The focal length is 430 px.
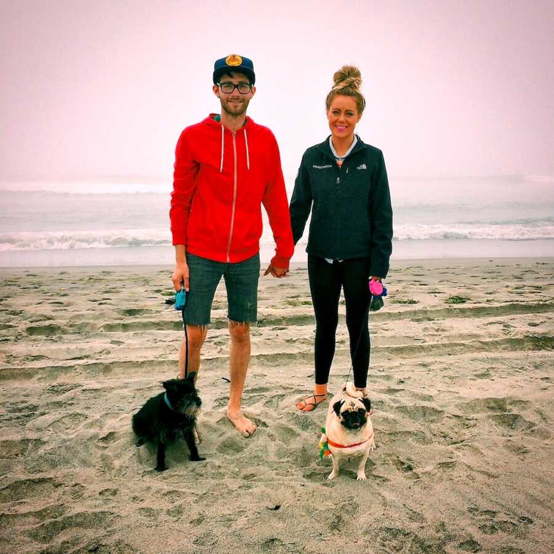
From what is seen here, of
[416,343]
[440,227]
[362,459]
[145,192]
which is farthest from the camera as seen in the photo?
[145,192]

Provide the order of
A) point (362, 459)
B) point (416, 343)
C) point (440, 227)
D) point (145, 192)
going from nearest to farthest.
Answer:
point (362, 459)
point (416, 343)
point (440, 227)
point (145, 192)

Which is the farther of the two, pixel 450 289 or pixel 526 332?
pixel 450 289

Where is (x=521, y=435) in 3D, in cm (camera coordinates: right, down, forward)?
(153, 99, 269)

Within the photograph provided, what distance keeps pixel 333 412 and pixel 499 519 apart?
2.96 ft

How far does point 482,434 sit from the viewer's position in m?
2.71

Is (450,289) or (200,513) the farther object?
(450,289)

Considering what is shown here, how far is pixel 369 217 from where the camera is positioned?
280 centimetres

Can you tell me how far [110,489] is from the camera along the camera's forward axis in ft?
7.43

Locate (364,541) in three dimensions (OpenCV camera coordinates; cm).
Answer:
(39, 117, 191)

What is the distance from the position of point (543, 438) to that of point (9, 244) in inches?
490

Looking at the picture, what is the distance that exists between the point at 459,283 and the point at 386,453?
477cm

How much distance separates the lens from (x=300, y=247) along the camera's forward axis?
1134 centimetres

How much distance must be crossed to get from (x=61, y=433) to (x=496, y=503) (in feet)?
8.36

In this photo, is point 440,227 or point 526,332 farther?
point 440,227

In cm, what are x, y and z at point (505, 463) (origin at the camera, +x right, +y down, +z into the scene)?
(128, 105, 242)

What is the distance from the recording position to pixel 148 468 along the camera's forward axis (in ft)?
8.09

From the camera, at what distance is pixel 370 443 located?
2330 mm

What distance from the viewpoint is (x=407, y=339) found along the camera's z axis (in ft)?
14.2

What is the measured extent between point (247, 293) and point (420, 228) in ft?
40.5

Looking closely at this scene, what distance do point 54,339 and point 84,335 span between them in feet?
0.89

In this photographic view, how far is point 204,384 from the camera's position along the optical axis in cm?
350

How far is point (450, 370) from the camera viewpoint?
3.65 meters
